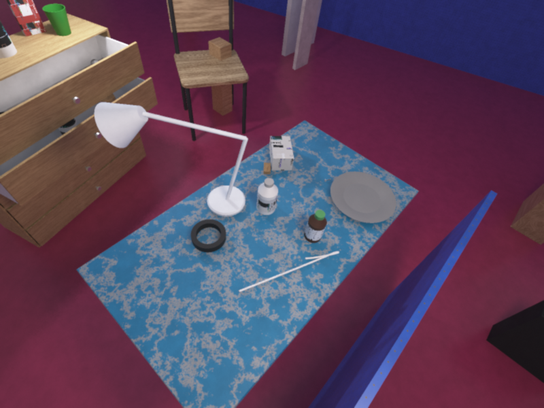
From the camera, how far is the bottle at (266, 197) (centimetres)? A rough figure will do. Roughly 100 centimeters.
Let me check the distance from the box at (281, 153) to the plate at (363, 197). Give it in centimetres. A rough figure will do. Roughly 34 centimeters.
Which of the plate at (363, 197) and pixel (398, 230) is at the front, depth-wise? The plate at (363, 197).
